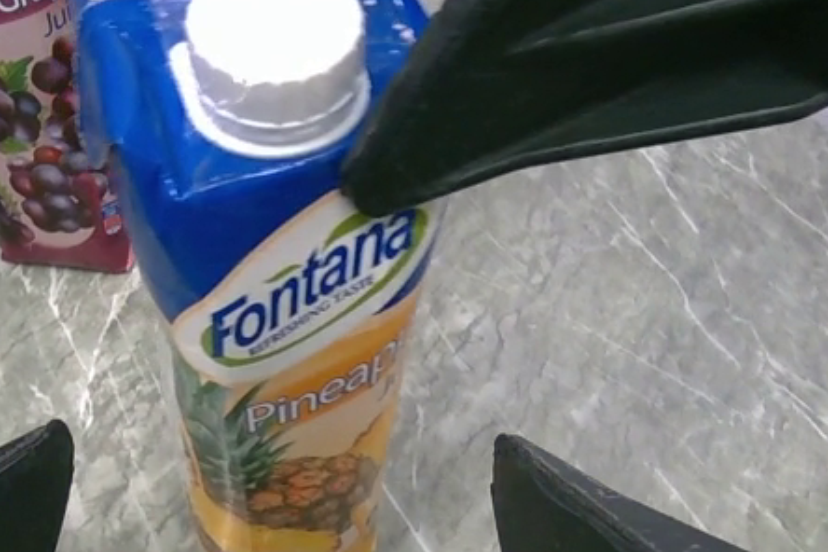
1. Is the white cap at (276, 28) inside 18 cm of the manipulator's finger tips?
Yes
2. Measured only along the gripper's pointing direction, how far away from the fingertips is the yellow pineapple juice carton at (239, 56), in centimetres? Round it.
3 cm
